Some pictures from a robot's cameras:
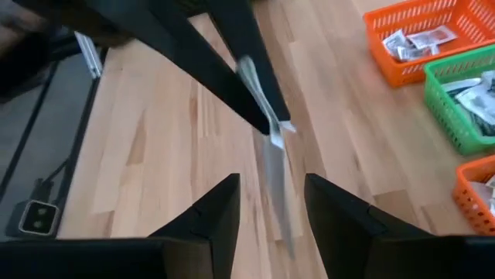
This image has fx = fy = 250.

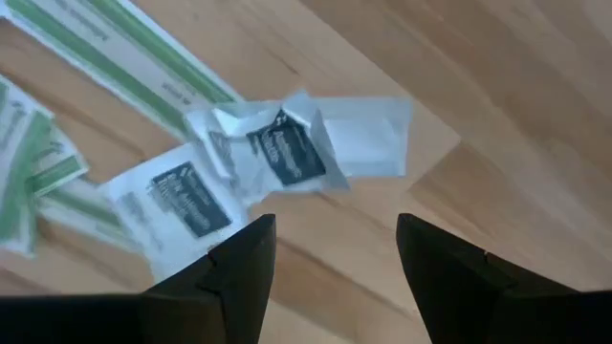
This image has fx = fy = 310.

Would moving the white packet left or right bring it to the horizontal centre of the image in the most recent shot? right
